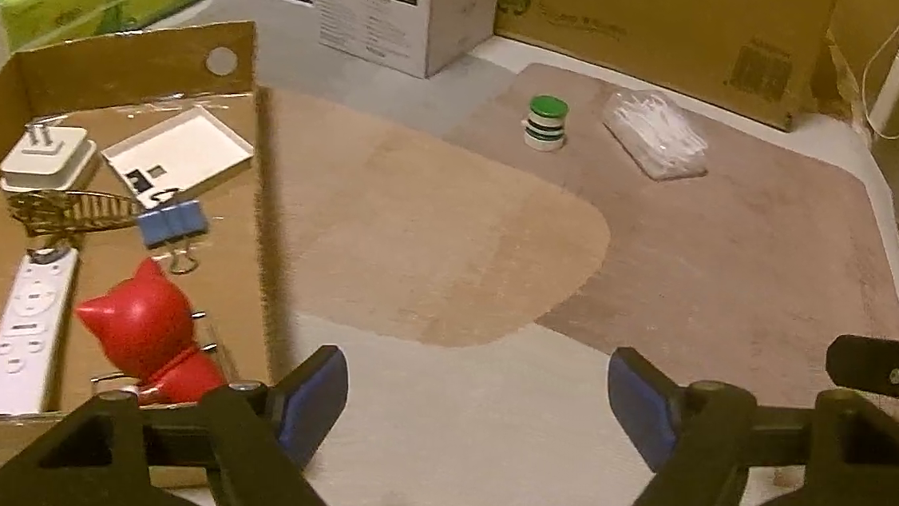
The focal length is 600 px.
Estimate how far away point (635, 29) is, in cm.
53.5
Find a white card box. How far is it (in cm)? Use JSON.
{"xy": [177, 153], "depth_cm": 38.0}
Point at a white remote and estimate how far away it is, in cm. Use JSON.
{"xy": [30, 329], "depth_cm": 23.5}
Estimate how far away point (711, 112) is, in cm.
53.2
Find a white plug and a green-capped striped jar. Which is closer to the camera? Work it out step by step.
White plug: at (49, 161), depth ≈ 31.4 cm
Green-capped striped jar: at (547, 121), depth ≈ 43.0 cm
Compare the depths: 31.4 < 43.0
Closer: white plug
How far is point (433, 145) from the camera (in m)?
0.431
